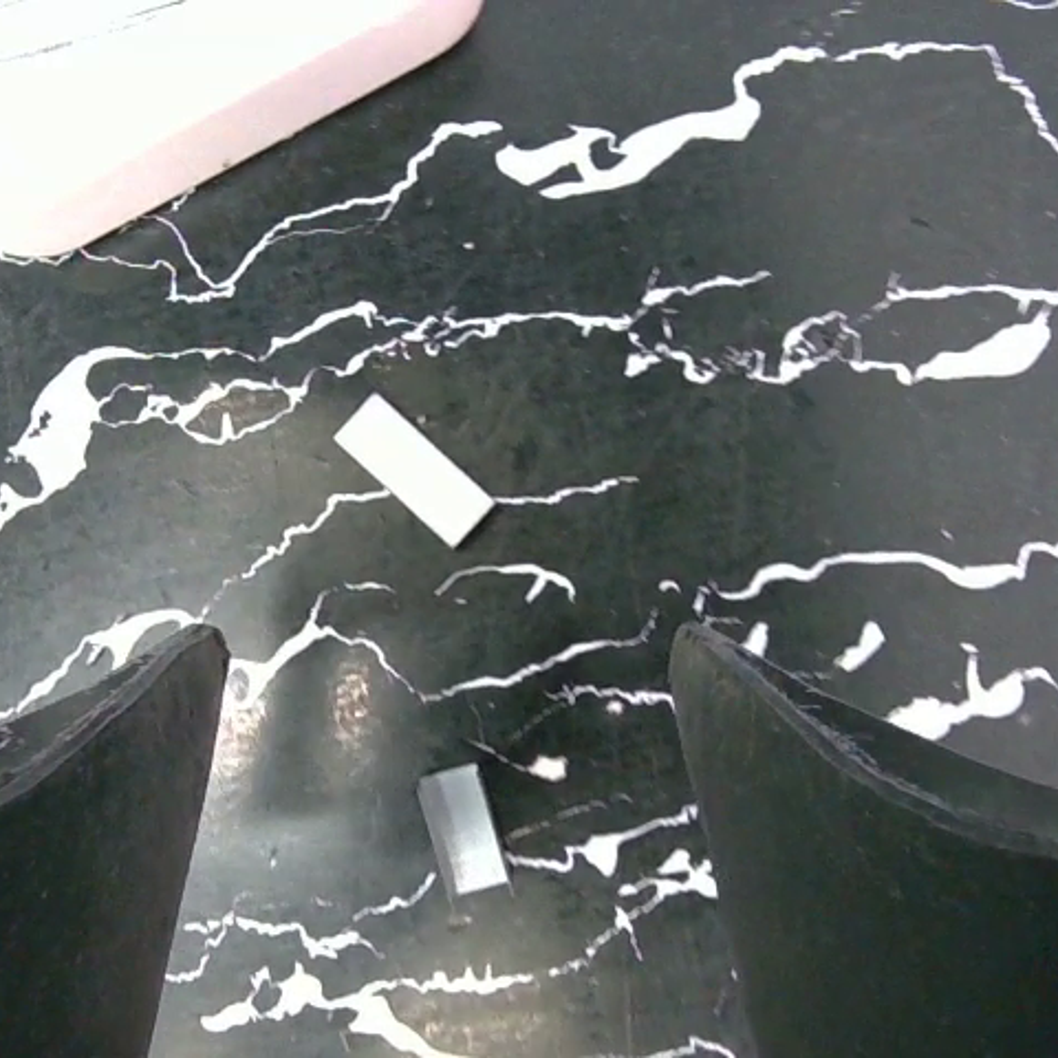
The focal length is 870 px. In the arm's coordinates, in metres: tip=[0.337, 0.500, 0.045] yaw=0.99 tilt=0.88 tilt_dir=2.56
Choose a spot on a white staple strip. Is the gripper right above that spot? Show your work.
White staple strip: at (413, 468)
Going straight down, the gripper lands at: (453, 635)
Error right in the picture ≈ -0.008 m
Error up in the picture ≈ 0.033 m
Picture right, in the arm's axes = (cos(yaw), sin(yaw)) = (cos(0.99), sin(0.99)) = (0.549, 0.836)
Picture up, in the arm's axes = (-sin(yaw), cos(yaw)) = (-0.836, 0.549)
Move = error right · picture right + error up · picture up = -0.008 · (0.549, 0.836) + 0.033 · (-0.836, 0.549) = (-0.032, 0.011) m
Target = tip + move = (0.337, 0.500) + (-0.032, 0.011) = (0.305, 0.511) m
Distance to move = √((-0.032)² + 0.011²) = 0.034 m
Lined up (within 0.02 m)? 0.034 ≥ 0.02, so no
